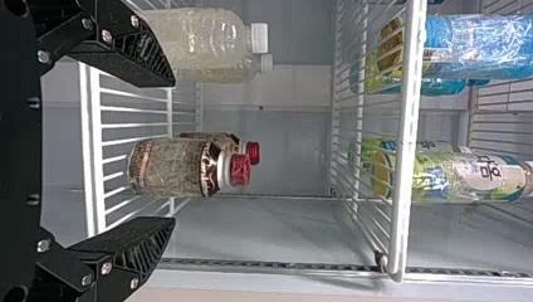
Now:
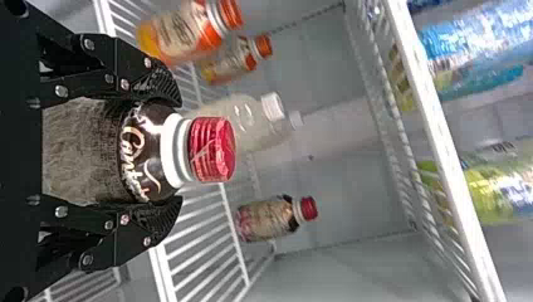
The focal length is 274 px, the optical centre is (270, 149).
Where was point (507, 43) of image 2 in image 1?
[477, 54]
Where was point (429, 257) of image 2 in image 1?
[341, 219]
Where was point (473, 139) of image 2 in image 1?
hidden
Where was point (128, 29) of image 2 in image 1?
out of view
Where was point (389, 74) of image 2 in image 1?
[369, 50]
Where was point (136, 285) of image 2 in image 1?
hidden
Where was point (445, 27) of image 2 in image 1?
[441, 21]
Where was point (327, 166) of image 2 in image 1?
[274, 121]
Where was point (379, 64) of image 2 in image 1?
[361, 38]
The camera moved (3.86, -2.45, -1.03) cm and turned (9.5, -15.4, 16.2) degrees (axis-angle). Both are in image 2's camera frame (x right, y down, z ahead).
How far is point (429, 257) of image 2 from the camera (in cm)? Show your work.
Same point in image 1: (341, 219)
Lens distortion: small
With the camera's turn undone = (341, 219) rotated by (-9.5, 15.4, -16.2) degrees = (462, 243)
Shift in x = 462 - 429 = 33 px
Pixels from centre = 462 - 270 = 192 px
Depth = (focal length × move right - pixels from centre × move ahead) / shift = (274 × 3.86 - 192 × (-1.03)) / 33 = (1057.64 - (-197.76)) / 33 = 1255.4 / 33 = 38.0 cm
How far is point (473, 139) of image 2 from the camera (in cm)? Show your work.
Same point in image 1: hidden, so can't triangulate
Estimated depth ≈ 50.6 cm
